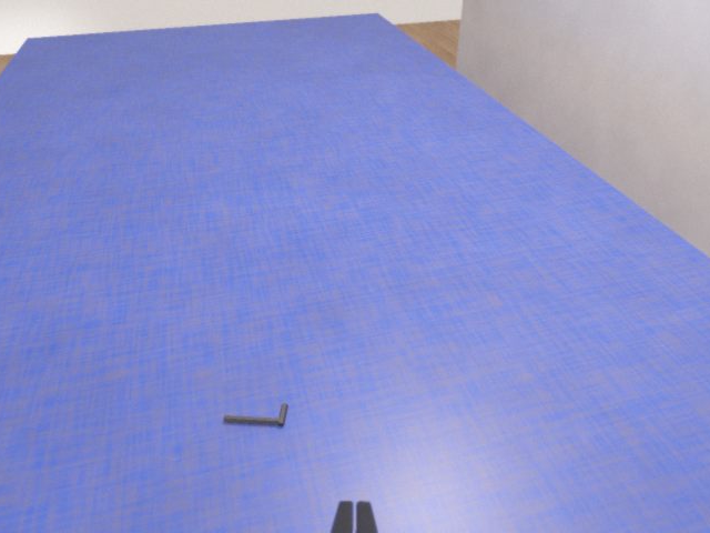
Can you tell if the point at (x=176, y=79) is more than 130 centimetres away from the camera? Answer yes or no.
No.
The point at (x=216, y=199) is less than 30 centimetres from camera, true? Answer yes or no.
No.
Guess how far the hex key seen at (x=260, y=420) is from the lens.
27.7 centimetres.
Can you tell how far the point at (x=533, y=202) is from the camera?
45.6 centimetres.
